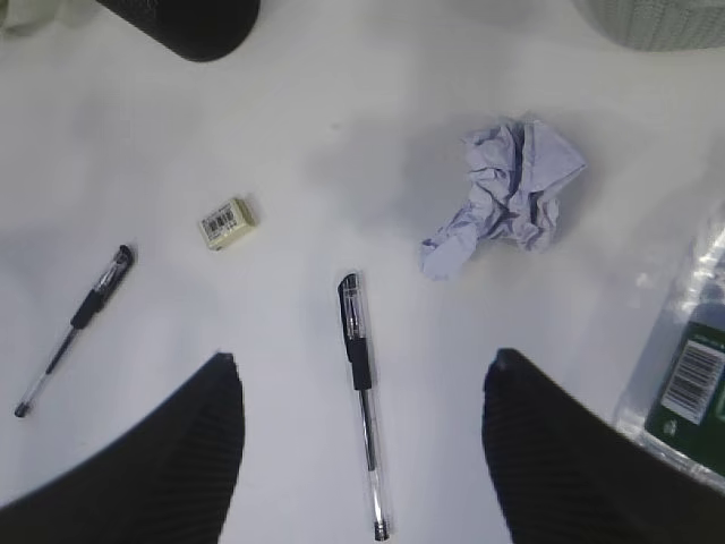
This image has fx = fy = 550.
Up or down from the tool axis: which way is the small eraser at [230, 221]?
down

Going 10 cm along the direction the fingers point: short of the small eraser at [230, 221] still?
yes

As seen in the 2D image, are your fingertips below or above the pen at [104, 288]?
below

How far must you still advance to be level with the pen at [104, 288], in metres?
approximately 0.252 m

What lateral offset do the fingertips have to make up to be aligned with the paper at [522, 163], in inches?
right by 3.4 in

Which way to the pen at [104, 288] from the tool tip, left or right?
left

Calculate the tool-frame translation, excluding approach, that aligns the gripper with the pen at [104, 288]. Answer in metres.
left by 0.175 m and down by 0.114 m

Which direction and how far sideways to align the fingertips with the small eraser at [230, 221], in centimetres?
left by 8.0 cm

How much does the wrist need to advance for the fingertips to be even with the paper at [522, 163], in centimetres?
approximately 17.2 cm

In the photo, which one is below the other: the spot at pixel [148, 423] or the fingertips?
the spot at pixel [148, 423]

